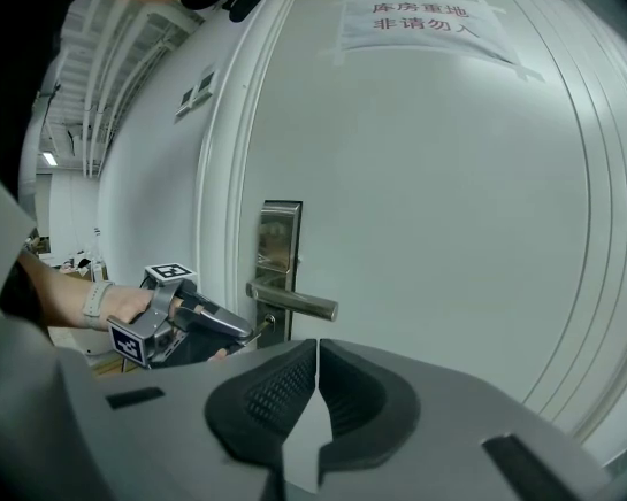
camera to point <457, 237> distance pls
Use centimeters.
17.1
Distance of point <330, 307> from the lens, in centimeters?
18.3
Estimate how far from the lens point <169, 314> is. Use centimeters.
18.3
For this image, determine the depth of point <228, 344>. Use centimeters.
20.4
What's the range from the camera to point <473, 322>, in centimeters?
16.2
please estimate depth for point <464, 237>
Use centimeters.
16.7
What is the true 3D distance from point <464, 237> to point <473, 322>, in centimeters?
11.1
